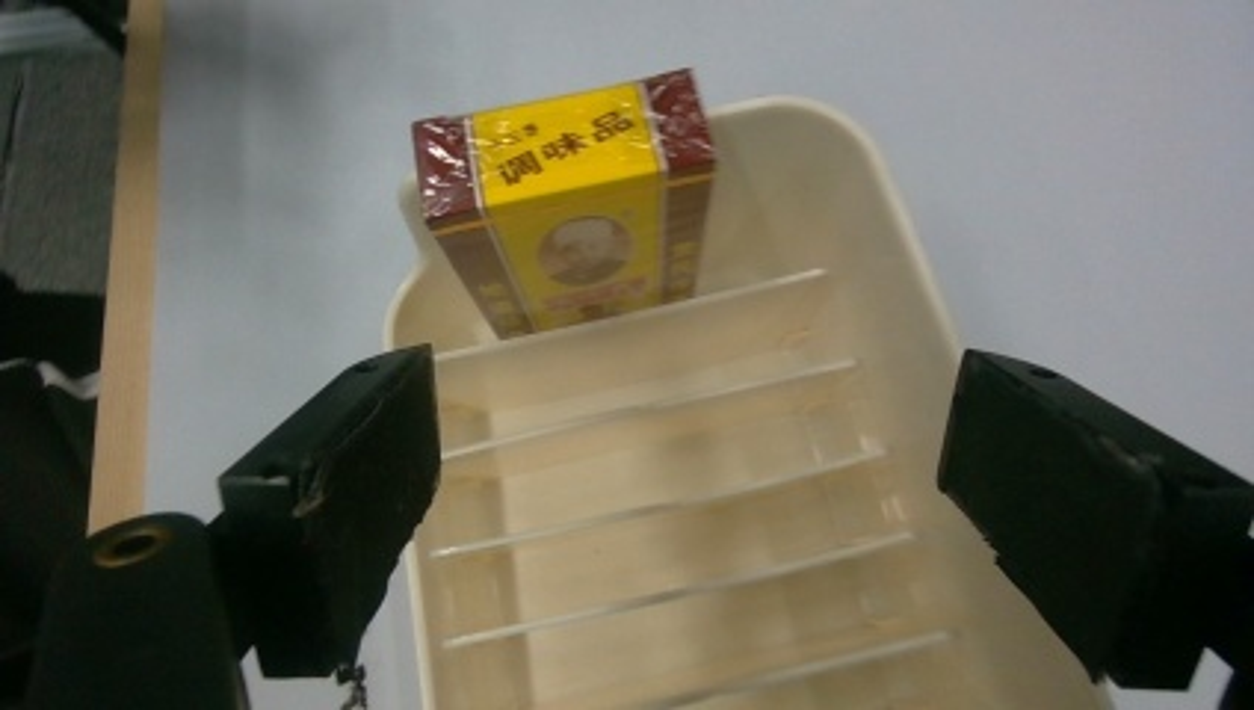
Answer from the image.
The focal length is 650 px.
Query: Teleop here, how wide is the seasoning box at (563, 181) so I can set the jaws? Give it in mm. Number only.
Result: 57
